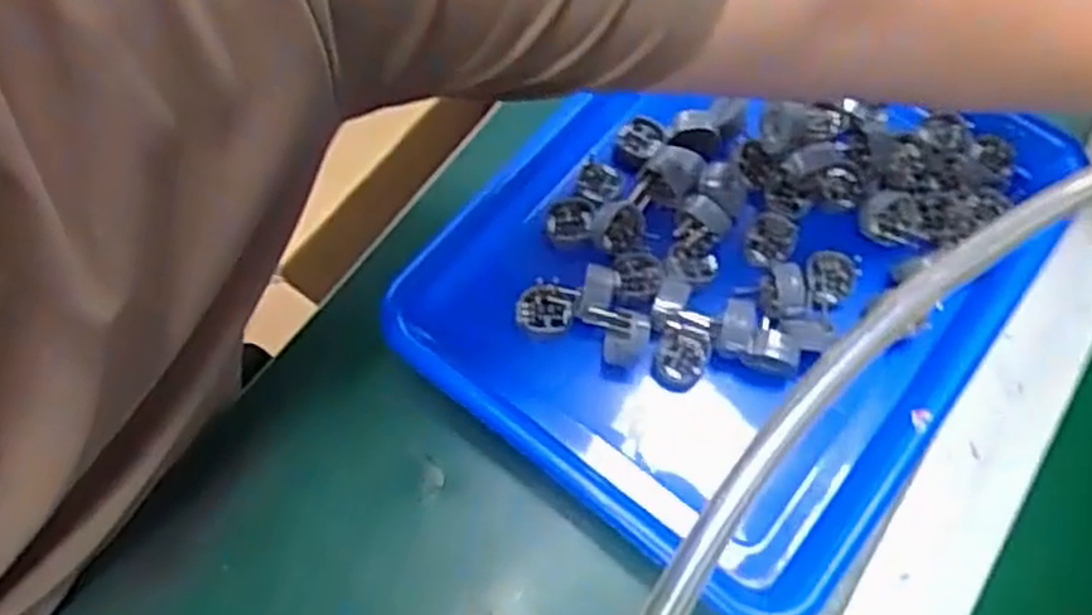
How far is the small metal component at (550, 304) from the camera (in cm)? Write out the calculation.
Endpoints: (515, 306), (575, 306)
Real size ~ 3.1 cm
Size in pixels = 575 - 515 = 60 px
Focal length ~ 900 px
Depth = focal length * real size / size in pixels = 900 * 3.1 / 60 = 46.5 cm
